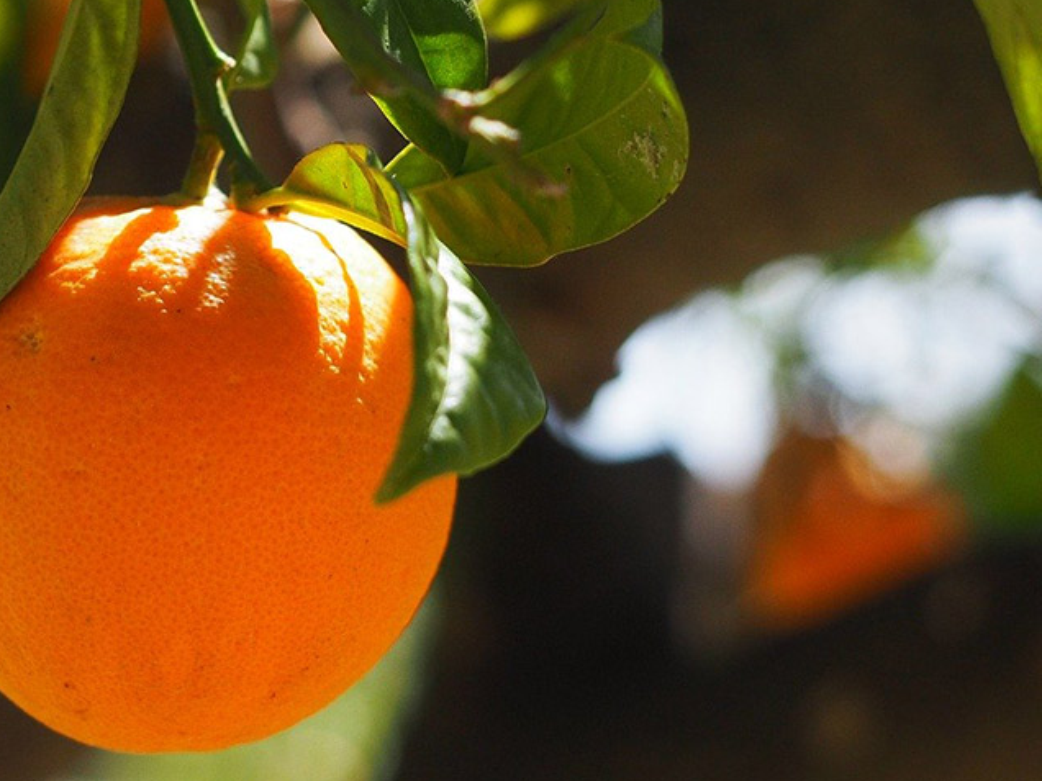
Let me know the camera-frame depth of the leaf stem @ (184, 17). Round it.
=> Around 0.35 meters.
